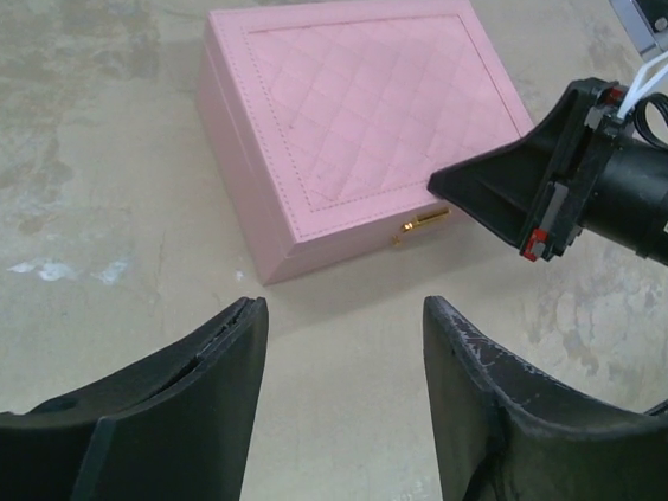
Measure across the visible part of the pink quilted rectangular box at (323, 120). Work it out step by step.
True size ≈ 24.4 cm
Edges: (215, 157), (499, 62)
Size in pixels = √((499 − 215)² + (157 − 62)²) = 299 px
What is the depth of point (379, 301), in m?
0.43
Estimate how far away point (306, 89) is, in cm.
34.3
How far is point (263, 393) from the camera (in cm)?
36.6
